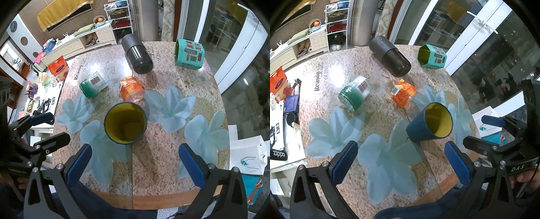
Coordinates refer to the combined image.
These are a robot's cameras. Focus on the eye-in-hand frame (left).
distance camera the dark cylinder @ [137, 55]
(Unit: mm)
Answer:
283 mm.
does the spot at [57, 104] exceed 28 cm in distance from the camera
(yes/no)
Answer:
Yes.
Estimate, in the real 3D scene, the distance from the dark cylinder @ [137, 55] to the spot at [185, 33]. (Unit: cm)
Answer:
151.2 cm.
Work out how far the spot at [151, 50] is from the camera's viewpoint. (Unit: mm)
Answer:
371 mm.
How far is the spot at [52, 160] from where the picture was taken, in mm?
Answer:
276 mm.
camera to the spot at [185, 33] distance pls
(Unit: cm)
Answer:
107.7 cm.
